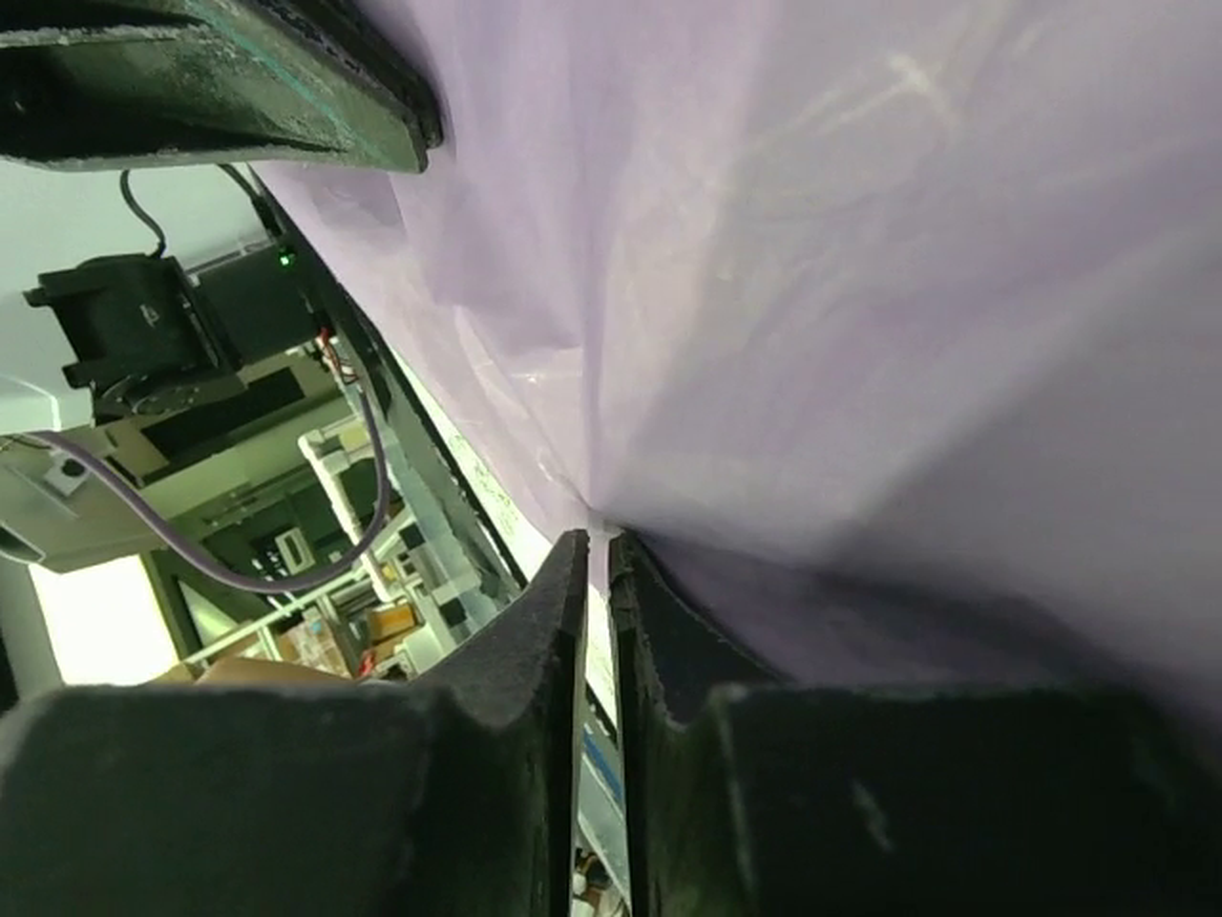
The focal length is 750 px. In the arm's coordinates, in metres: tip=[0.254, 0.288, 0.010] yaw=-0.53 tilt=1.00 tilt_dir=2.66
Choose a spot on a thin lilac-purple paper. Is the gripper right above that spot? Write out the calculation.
Thin lilac-purple paper: pixel (787, 287)
Going straight down, the gripper lands at: (613, 540)
Gap right in the picture ≈ 0.023 m
Gap up in the picture ≈ 0.079 m
Picture right, in the arm's axes = (cos(yaw), sin(yaw)) = (cos(-0.53), sin(-0.53)) = (0.863, -0.506)
Picture up, in the arm's axes = (-sin(yaw), cos(yaw)) = (0.506, 0.863)
Move = gap right · picture right + gap up · picture up = 0.023 · (0.863, -0.506) + 0.079 · (0.506, 0.863) = (0.060, 0.057) m
Target = tip + move = (0.254, 0.288) + (0.060, 0.057) = (0.314, 0.345) m
Length of the move = √(0.060² + 0.057²) = 0.083 m
Lined up (within 0.02 m)? 0.083 ≥ 0.02, so no
